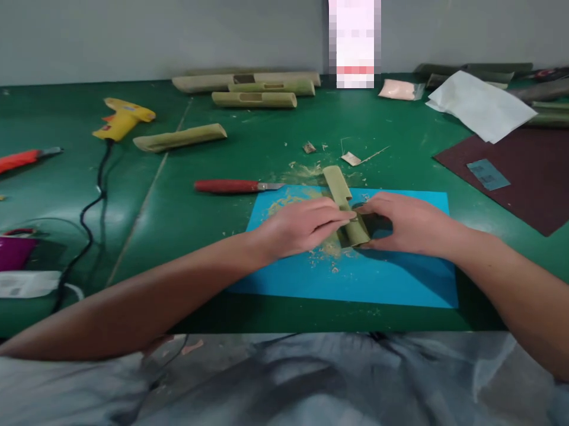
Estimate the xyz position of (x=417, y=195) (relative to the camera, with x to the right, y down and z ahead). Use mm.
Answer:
(195, -36, 237)

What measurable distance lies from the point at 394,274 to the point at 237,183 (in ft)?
0.948

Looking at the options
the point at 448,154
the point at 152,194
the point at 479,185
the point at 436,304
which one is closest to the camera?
the point at 436,304

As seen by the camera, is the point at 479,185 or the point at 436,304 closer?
the point at 436,304

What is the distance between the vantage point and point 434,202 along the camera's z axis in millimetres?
226

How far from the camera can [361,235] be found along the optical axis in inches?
8.87

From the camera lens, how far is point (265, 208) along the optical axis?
1.050ft

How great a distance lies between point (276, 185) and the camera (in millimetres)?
319

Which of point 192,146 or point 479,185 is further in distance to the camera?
point 192,146

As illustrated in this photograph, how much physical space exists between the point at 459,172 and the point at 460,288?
23.3 centimetres

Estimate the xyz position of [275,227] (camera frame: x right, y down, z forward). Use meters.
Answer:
(-0.007, 0.020, 0.216)

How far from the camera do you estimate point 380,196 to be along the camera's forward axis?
0.708 feet

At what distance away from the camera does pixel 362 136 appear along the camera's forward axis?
31.2cm

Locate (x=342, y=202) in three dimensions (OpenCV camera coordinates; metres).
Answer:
(0.079, -0.020, 0.252)

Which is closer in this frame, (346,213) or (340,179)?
(346,213)

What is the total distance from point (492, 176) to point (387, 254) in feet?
0.787

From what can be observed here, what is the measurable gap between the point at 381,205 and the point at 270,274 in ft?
0.627

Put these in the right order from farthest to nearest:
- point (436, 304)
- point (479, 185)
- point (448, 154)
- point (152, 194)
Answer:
point (152, 194) → point (448, 154) → point (479, 185) → point (436, 304)

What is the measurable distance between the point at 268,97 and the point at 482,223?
0.467 m

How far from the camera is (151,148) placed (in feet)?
1.369

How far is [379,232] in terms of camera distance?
241mm

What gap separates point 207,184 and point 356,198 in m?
0.230

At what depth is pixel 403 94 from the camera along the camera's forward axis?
0.308 meters
